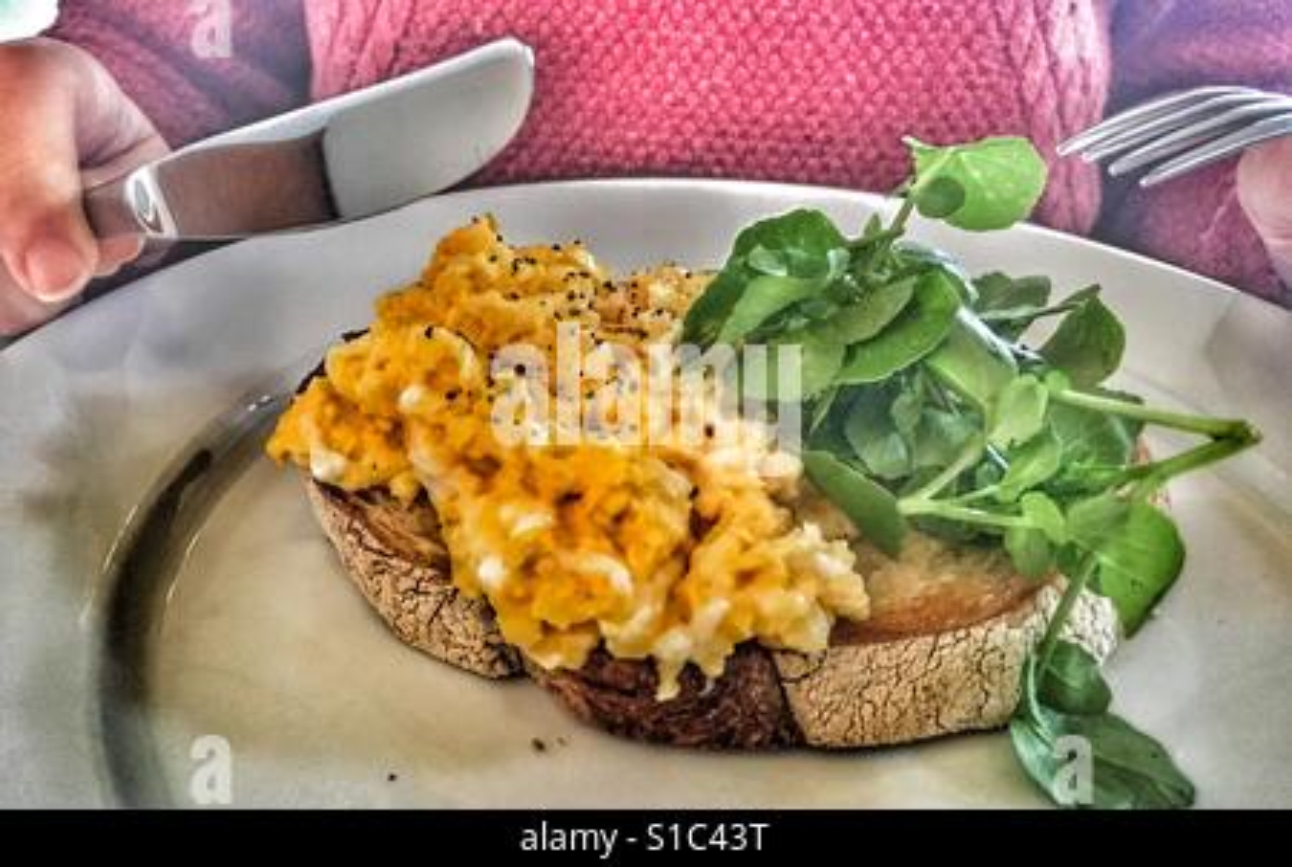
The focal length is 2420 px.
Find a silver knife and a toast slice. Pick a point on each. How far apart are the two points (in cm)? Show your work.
Silver knife: pixel (331, 156), depth ~ 48.9 cm
Toast slice: pixel (759, 693), depth ~ 45.1 cm
Gap in the image plane ~ 13.4 cm
Depth gap = 48.9 - 45.1 = 3.8 cm
Straight-line distance = sqrt(gap in the image plane**2 + depth gap**2) = sqrt(13.4**2 + 3.8**2) = 13.9 cm
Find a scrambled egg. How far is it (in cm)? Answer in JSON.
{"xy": [572, 500], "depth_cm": 42.9}
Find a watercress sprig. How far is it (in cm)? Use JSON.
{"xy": [977, 426], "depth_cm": 45.9}
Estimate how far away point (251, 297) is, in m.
0.545
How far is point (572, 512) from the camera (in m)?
0.427
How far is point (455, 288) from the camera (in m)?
0.475
